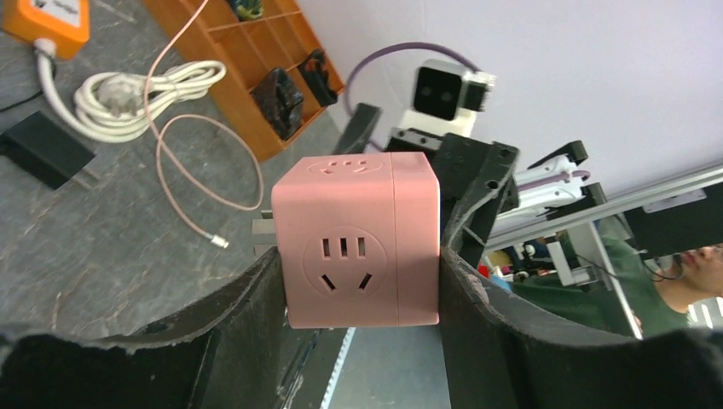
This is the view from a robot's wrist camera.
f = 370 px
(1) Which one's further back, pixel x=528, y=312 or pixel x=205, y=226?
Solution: Pixel x=205, y=226
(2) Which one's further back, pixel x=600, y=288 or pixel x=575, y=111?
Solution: Pixel x=600, y=288
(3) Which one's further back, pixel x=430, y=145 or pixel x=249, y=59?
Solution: Pixel x=249, y=59
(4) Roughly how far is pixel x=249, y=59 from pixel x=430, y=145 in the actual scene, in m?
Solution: Approximately 0.365 m
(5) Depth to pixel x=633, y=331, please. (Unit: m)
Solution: Approximately 0.853 m
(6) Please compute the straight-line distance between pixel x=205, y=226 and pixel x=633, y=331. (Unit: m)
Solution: Approximately 0.957 m
